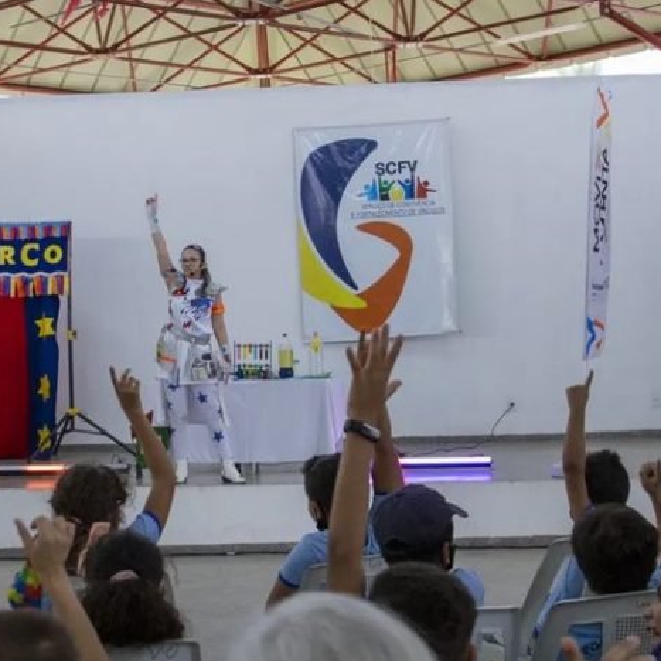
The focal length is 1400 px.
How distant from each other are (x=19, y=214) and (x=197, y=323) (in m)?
2.63

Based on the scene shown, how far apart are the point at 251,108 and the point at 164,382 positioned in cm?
300

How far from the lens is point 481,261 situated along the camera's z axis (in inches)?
441

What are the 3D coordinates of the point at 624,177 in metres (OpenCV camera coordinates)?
(2.31, -1.21, 11.30)

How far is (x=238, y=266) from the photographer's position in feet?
36.6

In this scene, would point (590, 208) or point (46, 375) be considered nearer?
point (590, 208)

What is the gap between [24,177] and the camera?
36.4 ft

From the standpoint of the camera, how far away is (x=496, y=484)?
8384mm

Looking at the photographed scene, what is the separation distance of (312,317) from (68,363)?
1.96m

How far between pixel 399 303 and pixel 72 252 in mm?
2650

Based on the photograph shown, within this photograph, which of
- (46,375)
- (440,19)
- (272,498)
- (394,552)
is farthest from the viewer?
(440,19)

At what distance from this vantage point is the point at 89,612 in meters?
2.95

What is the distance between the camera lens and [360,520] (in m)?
2.26

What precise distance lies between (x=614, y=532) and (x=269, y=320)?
7.82 m

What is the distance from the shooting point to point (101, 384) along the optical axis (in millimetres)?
11164

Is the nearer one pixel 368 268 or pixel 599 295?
pixel 599 295

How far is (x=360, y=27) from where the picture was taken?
19.4m

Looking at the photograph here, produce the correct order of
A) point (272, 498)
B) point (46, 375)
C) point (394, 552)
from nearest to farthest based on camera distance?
point (394, 552), point (272, 498), point (46, 375)

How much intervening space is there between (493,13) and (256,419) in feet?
35.3

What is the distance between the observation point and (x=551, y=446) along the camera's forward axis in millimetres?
10682

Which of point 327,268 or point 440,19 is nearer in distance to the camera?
point 327,268

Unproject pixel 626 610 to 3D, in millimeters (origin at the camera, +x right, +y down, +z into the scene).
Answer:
(696, 665, 3409)

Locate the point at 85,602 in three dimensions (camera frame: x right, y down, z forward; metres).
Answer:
(-0.53, 0.59, 3.01)
